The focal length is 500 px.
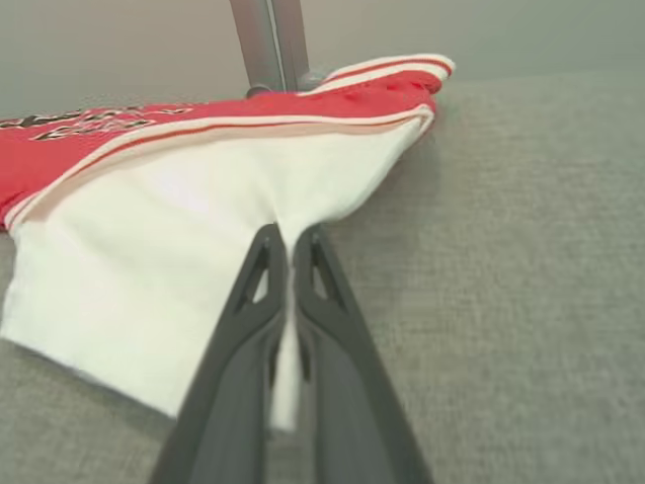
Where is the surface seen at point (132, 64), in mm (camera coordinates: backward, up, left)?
(-477, 181, 194)

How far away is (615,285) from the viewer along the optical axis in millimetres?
138

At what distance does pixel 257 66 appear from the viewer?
0.48 m

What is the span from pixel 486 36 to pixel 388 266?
36.1cm

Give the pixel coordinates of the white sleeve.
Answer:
(152, 241)

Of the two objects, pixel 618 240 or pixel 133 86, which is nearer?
pixel 618 240

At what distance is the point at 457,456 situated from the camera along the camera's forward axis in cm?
11.1

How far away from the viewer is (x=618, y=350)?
4.93 inches

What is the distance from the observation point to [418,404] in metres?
0.12

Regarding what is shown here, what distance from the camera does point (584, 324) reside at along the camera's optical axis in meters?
0.13

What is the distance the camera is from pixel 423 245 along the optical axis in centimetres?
15.5

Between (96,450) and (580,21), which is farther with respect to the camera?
(580,21)

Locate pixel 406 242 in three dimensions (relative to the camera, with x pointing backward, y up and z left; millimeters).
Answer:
(-157, 0, -25)

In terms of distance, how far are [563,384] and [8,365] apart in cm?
14.6

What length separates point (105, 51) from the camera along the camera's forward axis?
467 mm

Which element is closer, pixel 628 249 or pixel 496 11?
pixel 628 249

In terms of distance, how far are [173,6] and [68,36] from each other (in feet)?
0.39

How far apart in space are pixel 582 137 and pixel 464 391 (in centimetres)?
11.4
